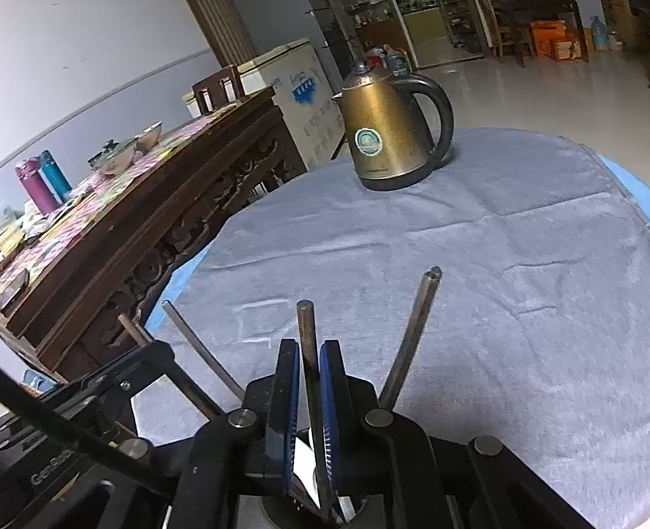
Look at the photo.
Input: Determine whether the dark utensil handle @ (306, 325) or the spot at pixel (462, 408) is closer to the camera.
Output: The dark utensil handle @ (306, 325).
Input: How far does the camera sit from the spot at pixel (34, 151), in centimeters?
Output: 108.6 cm.
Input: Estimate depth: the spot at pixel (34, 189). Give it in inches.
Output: 28.4 in.
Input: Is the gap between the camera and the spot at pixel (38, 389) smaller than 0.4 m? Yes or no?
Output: No.
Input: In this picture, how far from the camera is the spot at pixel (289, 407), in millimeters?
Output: 89 mm.
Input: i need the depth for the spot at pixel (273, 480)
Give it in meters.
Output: 0.066 m.
